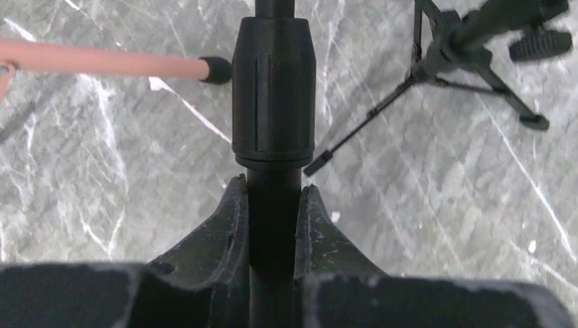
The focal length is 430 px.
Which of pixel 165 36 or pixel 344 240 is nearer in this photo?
pixel 344 240

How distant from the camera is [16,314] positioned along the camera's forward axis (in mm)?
34

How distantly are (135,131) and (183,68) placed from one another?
6.9 cm

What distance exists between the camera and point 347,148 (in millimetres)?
311

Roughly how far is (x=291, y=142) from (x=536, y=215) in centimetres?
26.2

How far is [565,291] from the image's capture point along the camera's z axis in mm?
299

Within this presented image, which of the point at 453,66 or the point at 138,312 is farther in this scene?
the point at 453,66

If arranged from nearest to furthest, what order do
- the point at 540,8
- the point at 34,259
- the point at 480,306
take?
the point at 480,306 < the point at 540,8 < the point at 34,259

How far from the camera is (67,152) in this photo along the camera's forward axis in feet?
1.003

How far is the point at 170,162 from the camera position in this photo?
306 mm

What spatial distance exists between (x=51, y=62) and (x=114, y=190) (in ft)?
0.409

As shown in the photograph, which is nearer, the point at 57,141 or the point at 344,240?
the point at 344,240

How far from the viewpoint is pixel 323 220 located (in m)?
0.107

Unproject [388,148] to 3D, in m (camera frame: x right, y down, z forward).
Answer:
(0.073, -0.011, 0.311)

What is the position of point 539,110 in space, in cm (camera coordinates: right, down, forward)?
(19.1, -4.0, 31.8)

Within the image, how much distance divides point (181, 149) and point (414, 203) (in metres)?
0.171

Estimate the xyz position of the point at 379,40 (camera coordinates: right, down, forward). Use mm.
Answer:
(70, -95, 324)

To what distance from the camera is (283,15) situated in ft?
0.381

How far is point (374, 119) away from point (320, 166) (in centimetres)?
5.5

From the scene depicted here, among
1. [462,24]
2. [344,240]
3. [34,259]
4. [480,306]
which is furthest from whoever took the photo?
[34,259]

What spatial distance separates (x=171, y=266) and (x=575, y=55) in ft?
1.197

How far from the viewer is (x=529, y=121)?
0.299m

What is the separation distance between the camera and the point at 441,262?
0.300 meters
